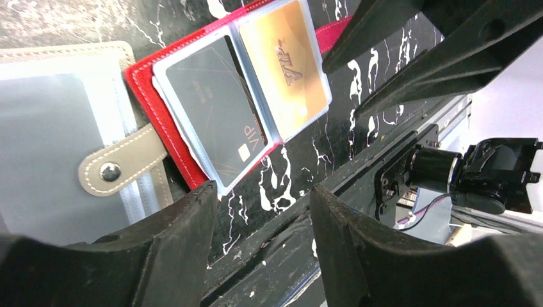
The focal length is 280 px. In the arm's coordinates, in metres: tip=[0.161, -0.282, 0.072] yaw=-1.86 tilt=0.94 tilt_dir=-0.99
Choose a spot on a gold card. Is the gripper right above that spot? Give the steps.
Gold card: at (274, 34)
Going straight down, the gripper lands at: (218, 172)
Gap right in the picture ≈ 0.044 m
Gap up in the picture ≈ 0.089 m
Picture right, in the arm's axes = (cos(yaw), sin(yaw)) = (cos(-1.86), sin(-1.86)) = (-0.285, -0.958)
Picture up, in the arm's axes = (-sin(yaw), cos(yaw)) = (0.958, -0.285)
Move = gap right * picture right + gap up * picture up = 0.044 * (-0.285, -0.958) + 0.089 * (0.958, -0.285) = (0.073, -0.068) m
Target = tip + move = (0.161, -0.282) + (0.073, -0.068) = (0.234, -0.350) m
Distance to move = sqrt(0.073^2 + (-0.068)^2) = 0.100 m
Lined up (within 0.02 m)? 0.100 >= 0.02, so no
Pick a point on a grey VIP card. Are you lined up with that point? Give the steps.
Grey VIP card: at (206, 79)
Going straight down, the gripper lands at: (218, 172)
Gap right in the picture ≈ -0.006 m
Gap up in the picture ≈ 0.059 m
Picture right, in the arm's axes = (cos(yaw), sin(yaw)) = (cos(-1.86), sin(-1.86)) = (-0.285, -0.958)
Picture up, in the arm's axes = (-sin(yaw), cos(yaw)) = (0.958, -0.285)
Move = gap right * picture right + gap up * picture up = -0.006 * (-0.285, -0.958) + 0.059 * (0.958, -0.285) = (0.058, -0.011) m
Target = tip + move = (0.161, -0.282) + (0.058, -0.011) = (0.219, -0.293) m
Distance to move = sqrt(0.058^2 + (-0.011)^2) = 0.059 m
Lined up (within 0.02 m)? 0.059 >= 0.02, so no
